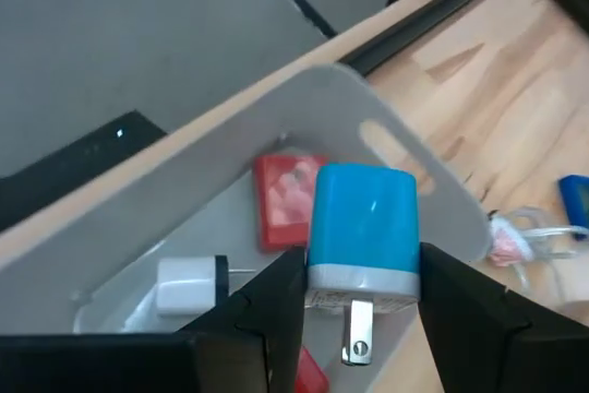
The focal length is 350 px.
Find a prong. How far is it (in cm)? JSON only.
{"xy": [356, 330], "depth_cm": 9.3}
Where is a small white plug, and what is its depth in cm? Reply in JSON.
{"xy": [191, 286], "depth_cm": 18.3}
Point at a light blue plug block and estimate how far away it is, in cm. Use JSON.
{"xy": [363, 231], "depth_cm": 9.5}
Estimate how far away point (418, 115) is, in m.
0.323
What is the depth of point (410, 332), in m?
0.246
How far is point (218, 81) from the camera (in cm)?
121.4
